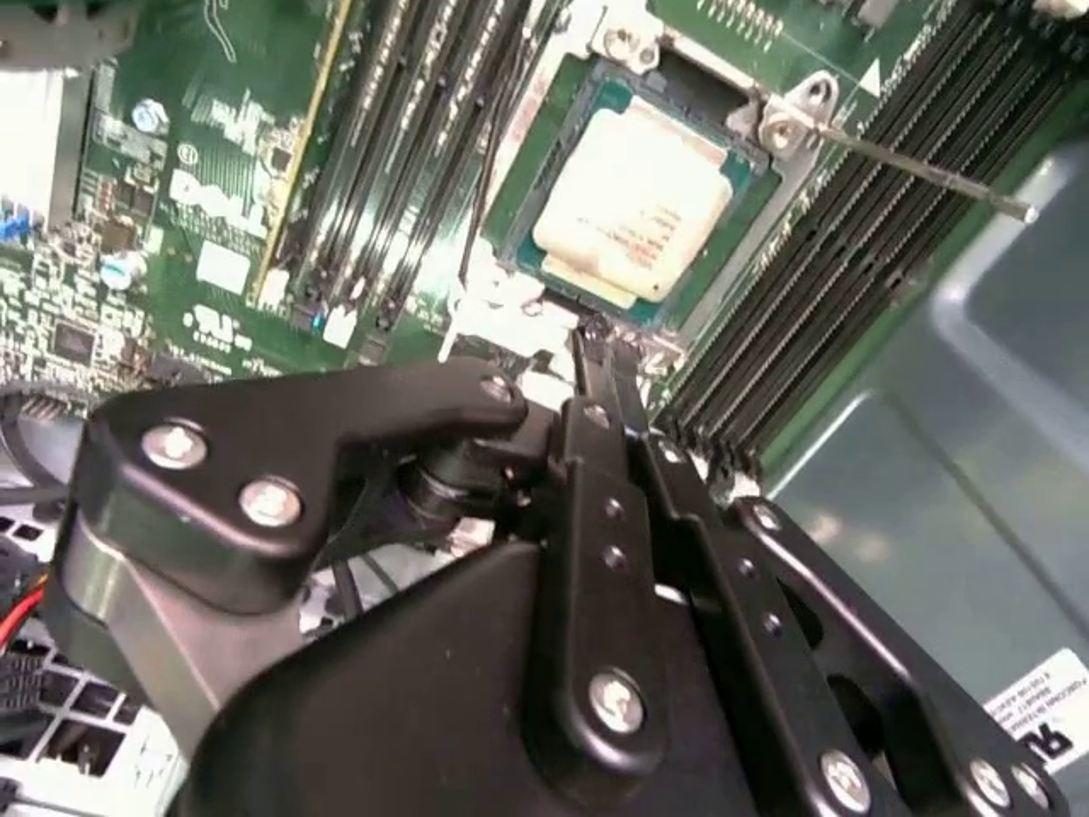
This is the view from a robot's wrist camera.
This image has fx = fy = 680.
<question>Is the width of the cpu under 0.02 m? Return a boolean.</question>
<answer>false</answer>
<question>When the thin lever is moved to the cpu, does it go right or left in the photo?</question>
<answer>left</answer>
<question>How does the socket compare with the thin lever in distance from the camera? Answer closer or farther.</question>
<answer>farther</answer>
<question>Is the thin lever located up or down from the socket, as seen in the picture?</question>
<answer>up</answer>
